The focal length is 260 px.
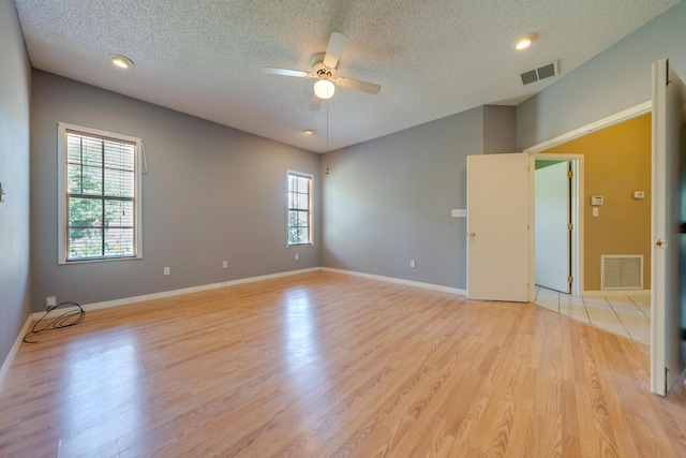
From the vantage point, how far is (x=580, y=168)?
12.9ft

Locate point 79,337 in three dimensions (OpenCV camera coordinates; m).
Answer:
(-2.56, 1.05, 2.52)

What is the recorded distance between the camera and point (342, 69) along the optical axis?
9.57 feet

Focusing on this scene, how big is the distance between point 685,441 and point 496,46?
309 cm

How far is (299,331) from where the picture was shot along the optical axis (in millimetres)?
2646

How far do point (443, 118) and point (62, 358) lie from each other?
17.6 ft

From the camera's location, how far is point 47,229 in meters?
3.00

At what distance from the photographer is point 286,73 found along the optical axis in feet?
8.23

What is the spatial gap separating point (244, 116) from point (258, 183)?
1.32 metres

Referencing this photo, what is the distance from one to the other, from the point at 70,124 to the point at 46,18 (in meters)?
1.31

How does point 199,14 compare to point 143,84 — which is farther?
point 143,84

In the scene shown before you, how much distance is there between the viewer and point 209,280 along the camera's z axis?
4406 mm

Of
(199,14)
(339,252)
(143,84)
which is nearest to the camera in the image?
(199,14)

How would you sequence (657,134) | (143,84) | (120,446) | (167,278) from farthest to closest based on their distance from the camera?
(167,278)
(143,84)
(657,134)
(120,446)

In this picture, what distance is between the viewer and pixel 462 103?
375 centimetres

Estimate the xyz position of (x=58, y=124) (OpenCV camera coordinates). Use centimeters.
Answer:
(-337, -123, 306)

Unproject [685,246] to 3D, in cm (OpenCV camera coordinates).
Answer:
(256, 13, 194)

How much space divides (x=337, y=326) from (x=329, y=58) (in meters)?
2.65

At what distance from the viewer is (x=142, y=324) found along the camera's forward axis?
2.84 meters

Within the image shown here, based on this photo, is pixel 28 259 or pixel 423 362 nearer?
pixel 423 362

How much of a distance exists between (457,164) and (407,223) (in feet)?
4.26

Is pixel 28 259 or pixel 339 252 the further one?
pixel 339 252

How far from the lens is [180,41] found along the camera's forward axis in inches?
96.6
